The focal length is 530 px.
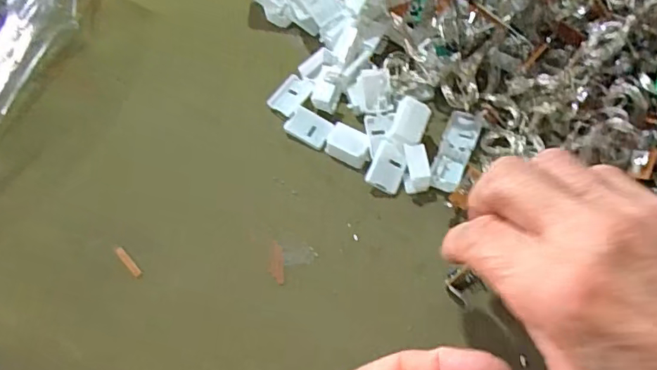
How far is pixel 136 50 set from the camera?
0.368 meters

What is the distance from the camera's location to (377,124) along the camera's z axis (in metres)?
0.317

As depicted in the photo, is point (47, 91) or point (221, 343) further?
point (47, 91)

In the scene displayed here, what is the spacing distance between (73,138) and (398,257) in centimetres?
21.7

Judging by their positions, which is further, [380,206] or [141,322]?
[380,206]

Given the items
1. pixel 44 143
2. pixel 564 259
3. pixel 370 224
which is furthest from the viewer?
pixel 44 143

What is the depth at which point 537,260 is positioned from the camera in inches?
6.92

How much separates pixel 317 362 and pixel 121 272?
0.387 ft

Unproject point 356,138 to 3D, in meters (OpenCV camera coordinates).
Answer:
(0.017, -0.027, 0.314)

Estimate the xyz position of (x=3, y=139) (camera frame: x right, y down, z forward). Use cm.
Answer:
(-20.6, -2.9, 33.5)

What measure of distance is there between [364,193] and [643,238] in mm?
162

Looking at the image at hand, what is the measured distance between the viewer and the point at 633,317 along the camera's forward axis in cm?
15.9

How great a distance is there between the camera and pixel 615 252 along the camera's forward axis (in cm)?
16.7

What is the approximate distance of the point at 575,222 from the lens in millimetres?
178

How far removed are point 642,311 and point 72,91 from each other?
1.125 ft

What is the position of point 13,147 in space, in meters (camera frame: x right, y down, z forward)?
(-0.199, -0.024, 0.333)

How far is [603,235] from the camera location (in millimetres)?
170

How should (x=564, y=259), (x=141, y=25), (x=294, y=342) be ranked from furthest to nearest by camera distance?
(x=141, y=25)
(x=294, y=342)
(x=564, y=259)

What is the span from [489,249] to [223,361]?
0.500ft

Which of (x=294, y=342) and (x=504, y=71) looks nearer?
(x=294, y=342)

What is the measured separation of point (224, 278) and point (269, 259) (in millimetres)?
27

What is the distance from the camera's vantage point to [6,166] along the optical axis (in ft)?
1.076

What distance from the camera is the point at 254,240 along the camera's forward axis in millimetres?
299
